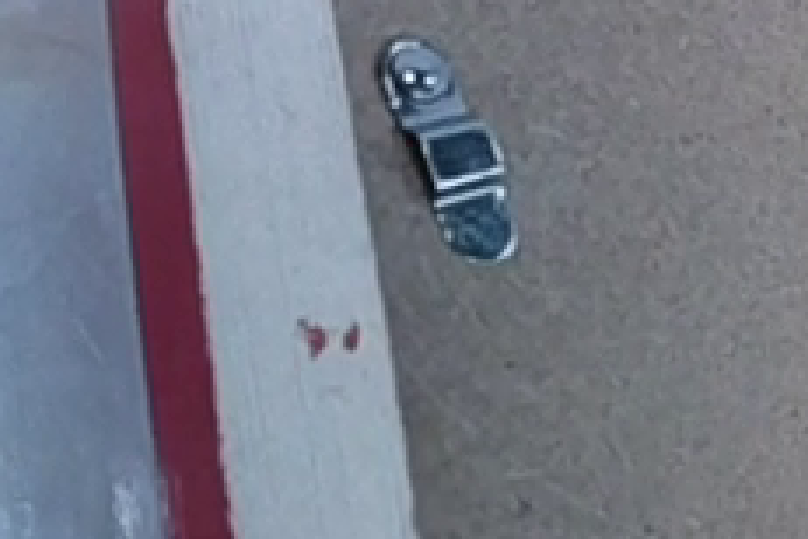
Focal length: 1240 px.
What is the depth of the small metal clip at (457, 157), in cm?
12.5
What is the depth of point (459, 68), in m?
0.125
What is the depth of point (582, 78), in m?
0.130
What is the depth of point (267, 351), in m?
0.099
